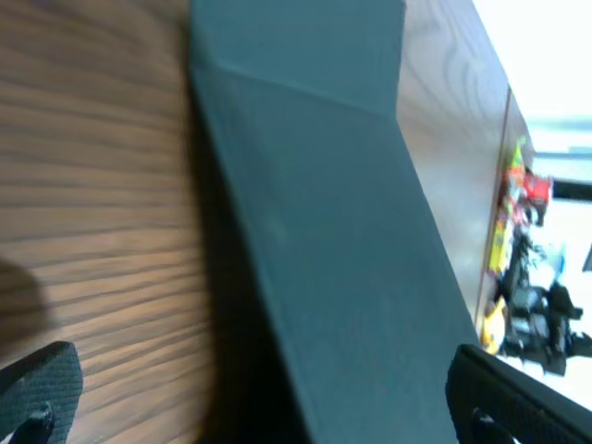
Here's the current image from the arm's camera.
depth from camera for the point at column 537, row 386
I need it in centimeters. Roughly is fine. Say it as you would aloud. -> Seven centimetres
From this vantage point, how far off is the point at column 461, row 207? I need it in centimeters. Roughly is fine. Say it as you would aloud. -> Sixty-one centimetres
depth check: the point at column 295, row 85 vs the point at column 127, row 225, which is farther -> The point at column 295, row 85
